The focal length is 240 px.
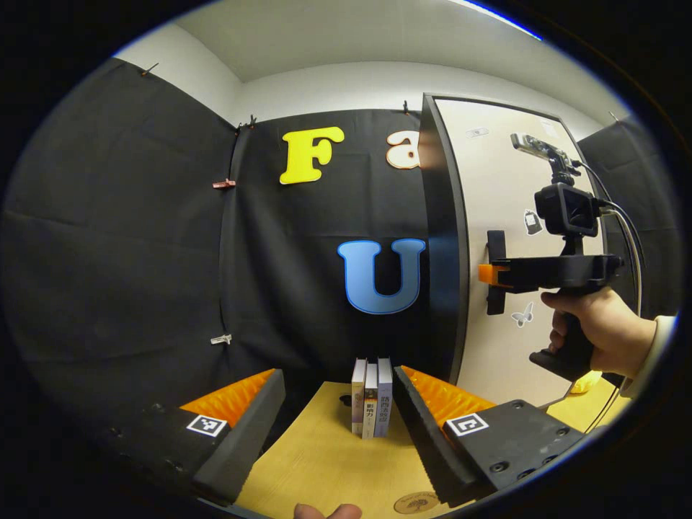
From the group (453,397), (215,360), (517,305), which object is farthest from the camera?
(215,360)

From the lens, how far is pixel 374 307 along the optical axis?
873 millimetres

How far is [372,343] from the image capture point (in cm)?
87.7

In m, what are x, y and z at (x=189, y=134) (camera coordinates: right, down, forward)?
(-0.613, -0.567, 0.632)

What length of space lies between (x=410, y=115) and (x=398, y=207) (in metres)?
0.58

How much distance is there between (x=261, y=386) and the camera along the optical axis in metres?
0.11

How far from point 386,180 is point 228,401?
0.95 metres

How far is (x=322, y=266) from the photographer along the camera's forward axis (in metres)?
0.91

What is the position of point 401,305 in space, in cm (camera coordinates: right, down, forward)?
(21.1, 19.8, 86.0)

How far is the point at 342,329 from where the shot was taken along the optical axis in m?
0.89

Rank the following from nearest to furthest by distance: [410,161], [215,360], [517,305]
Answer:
[517,305], [215,360], [410,161]

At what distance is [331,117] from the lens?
927 millimetres

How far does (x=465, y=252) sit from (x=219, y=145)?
3.502 ft

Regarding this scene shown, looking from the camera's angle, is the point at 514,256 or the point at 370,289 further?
the point at 370,289

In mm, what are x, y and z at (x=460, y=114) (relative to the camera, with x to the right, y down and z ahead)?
(238, -341, 347)

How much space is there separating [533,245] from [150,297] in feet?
3.17

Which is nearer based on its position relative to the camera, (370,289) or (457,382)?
(457,382)

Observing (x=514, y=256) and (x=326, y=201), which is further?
(x=326, y=201)

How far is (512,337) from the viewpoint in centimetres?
32.0

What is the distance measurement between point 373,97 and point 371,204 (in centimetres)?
72.5

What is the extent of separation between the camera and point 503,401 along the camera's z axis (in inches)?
12.63

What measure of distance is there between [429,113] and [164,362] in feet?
3.52

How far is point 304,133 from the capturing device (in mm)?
923
